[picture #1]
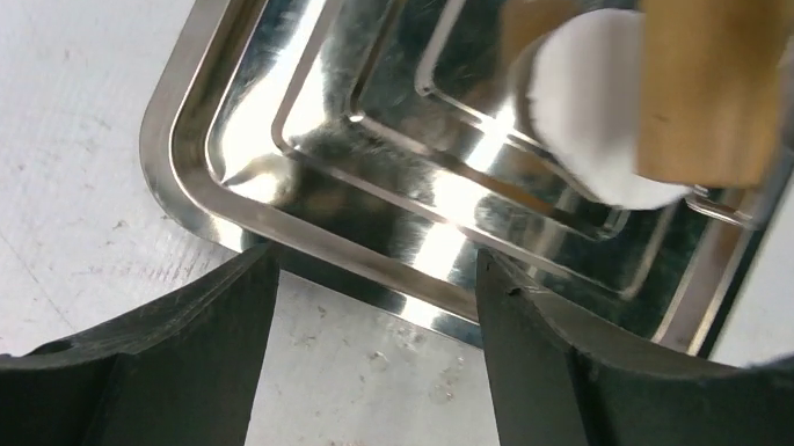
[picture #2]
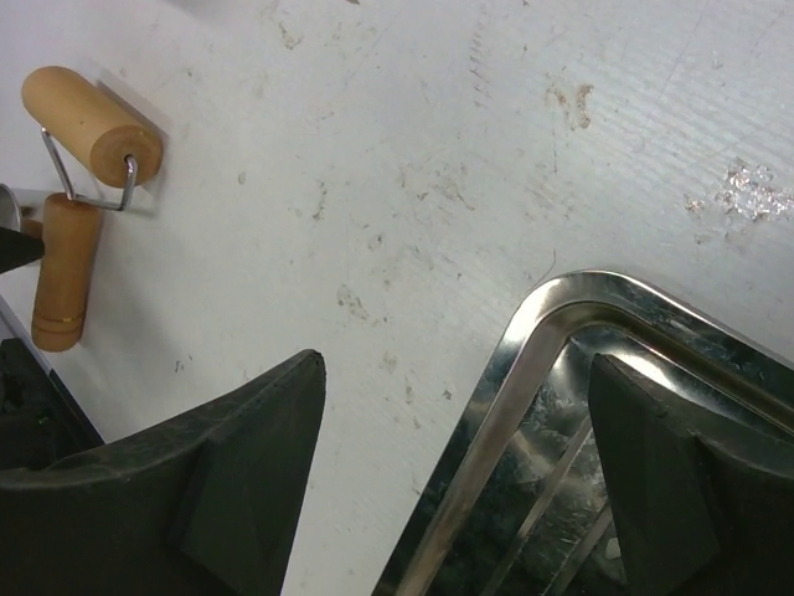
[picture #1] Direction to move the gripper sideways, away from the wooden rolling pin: left.
